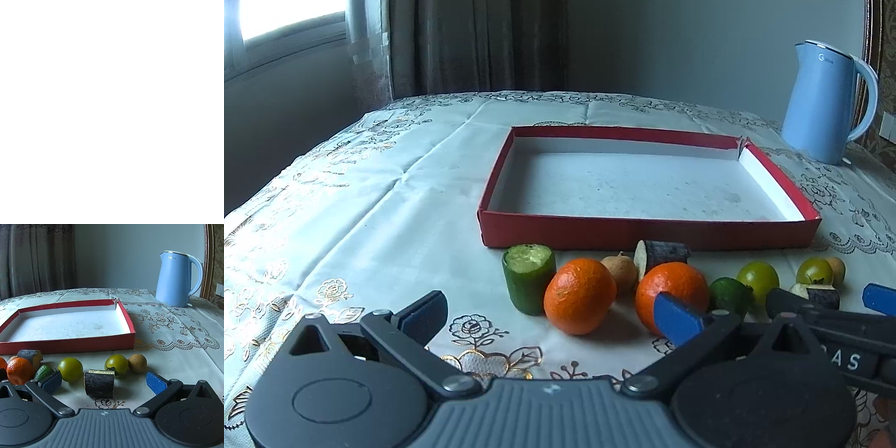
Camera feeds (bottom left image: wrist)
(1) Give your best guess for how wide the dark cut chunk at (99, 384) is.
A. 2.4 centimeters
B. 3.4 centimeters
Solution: B
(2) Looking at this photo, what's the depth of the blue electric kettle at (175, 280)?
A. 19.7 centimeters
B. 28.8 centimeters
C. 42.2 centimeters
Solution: C
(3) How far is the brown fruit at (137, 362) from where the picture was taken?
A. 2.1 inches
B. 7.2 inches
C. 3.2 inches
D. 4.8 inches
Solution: B
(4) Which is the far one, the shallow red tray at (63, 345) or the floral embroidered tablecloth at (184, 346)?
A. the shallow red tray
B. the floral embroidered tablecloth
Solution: B
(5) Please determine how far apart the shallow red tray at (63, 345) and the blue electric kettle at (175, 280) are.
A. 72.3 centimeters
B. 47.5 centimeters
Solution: B
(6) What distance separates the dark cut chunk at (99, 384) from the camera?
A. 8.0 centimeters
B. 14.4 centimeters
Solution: B
